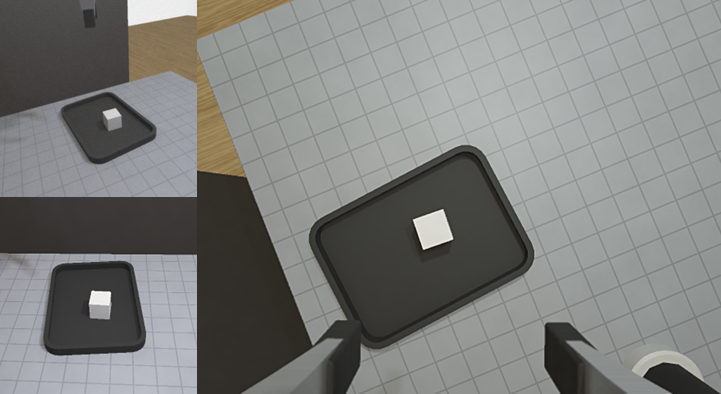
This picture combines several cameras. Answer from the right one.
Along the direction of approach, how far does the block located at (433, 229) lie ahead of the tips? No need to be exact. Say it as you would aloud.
Twenty-one centimetres
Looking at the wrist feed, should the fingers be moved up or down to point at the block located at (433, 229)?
Up
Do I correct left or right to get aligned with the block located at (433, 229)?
Left
